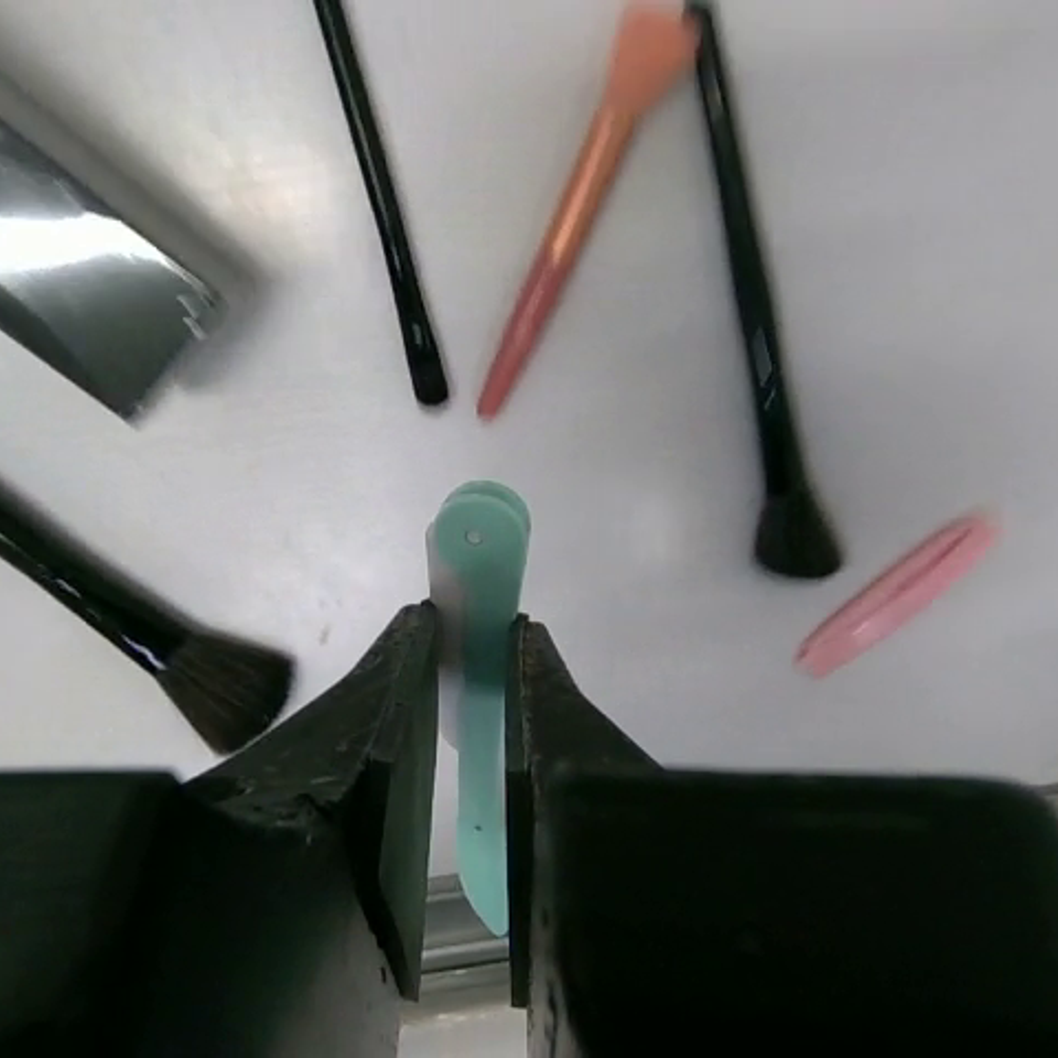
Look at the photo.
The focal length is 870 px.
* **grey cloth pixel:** Not visible.
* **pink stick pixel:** (895, 591)
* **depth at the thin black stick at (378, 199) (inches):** 9.1
